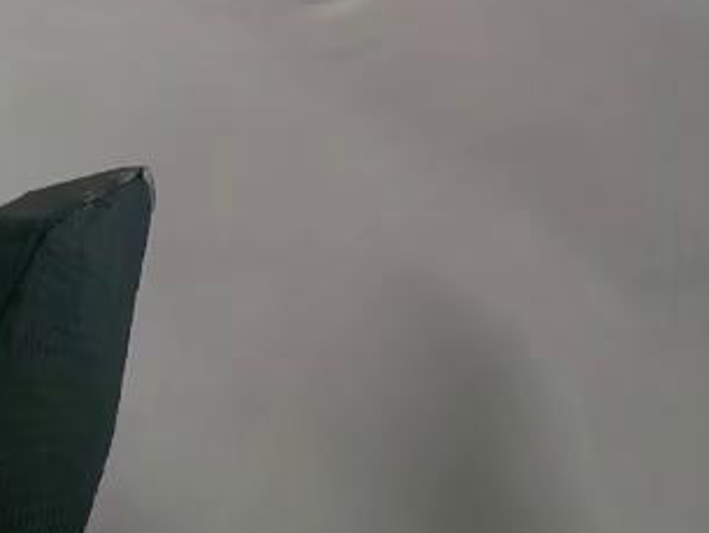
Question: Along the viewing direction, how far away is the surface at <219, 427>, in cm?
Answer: 11.8

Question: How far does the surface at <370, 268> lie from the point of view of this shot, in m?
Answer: 0.145

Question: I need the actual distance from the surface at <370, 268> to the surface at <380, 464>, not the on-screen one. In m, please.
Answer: 0.032

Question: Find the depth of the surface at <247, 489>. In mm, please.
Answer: 114

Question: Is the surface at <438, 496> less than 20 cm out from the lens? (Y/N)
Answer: Y

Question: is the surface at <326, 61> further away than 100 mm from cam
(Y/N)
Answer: Y

